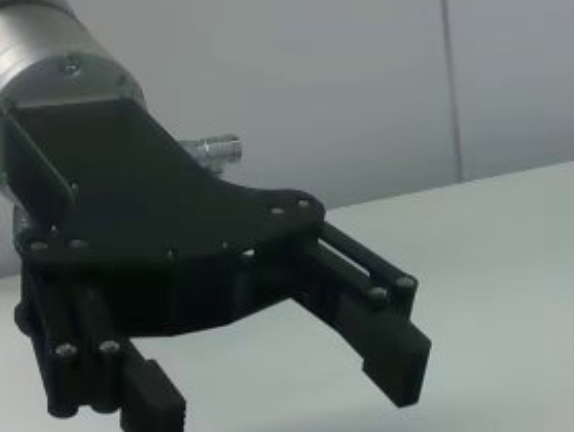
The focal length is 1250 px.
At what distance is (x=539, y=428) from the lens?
21.06 inches

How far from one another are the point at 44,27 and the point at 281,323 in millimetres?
313

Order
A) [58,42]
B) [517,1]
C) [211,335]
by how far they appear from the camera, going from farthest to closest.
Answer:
[517,1] > [211,335] > [58,42]

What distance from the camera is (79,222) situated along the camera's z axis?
336 millimetres

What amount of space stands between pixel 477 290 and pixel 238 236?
14.91 inches

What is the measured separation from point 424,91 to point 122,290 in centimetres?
64.9

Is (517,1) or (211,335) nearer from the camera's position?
(211,335)

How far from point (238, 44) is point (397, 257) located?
245 millimetres

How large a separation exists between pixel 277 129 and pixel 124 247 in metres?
0.632

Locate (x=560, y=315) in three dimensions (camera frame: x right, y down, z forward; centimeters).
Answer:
(14.1, 5.1, 64.2)

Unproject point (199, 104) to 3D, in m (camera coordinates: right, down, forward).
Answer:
(-0.066, -0.084, 0.943)

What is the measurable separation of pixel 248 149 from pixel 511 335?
373mm

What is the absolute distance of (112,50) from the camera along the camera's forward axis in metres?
0.915

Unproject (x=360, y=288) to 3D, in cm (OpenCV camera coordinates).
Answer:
(2.0, 1.9, 33.2)

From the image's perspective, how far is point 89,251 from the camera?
32.4 cm

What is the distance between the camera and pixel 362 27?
0.929 metres

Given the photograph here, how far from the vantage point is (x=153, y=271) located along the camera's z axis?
32.3 cm

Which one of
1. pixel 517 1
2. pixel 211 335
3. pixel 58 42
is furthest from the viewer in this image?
pixel 517 1

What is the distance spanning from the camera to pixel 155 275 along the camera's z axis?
1.061ft

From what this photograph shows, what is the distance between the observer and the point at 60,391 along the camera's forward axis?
30.3 centimetres

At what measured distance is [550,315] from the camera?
0.645 metres

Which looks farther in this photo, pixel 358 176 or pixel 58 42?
pixel 358 176

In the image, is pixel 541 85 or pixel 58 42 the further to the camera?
pixel 541 85
